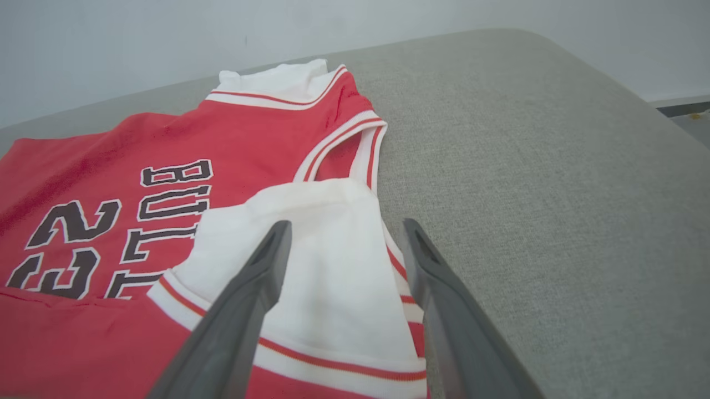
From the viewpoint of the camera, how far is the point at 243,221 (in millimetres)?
181

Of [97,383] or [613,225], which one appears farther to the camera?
[613,225]

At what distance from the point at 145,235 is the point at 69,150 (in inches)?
6.34

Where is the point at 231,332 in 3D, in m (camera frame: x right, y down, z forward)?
(-0.031, 0.027, 0.066)

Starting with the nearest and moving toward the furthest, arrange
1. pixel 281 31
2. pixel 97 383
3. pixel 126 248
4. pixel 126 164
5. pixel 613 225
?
pixel 97 383 < pixel 613 225 < pixel 126 248 < pixel 126 164 < pixel 281 31

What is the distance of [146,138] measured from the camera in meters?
0.256

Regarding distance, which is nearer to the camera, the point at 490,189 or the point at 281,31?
the point at 490,189

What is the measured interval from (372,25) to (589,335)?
583 mm

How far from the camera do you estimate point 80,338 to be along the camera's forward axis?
152mm

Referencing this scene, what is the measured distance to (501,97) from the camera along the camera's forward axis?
254mm

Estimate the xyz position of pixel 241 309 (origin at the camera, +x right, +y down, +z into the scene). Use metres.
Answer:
(-0.031, 0.024, 0.072)

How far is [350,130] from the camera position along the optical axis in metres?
0.209

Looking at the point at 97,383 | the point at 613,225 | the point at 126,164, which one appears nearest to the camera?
the point at 97,383

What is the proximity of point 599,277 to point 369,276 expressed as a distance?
0.127 m

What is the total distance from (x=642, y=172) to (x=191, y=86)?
493 millimetres

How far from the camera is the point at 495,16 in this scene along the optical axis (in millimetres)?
507

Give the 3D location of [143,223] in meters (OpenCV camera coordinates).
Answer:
(-0.163, 0.002, 0.204)

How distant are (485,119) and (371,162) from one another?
0.373ft

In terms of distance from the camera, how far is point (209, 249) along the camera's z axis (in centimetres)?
17.8

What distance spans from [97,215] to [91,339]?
4.47 inches

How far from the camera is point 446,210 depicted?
18.1 cm

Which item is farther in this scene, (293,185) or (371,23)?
(371,23)

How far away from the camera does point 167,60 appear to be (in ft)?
1.736
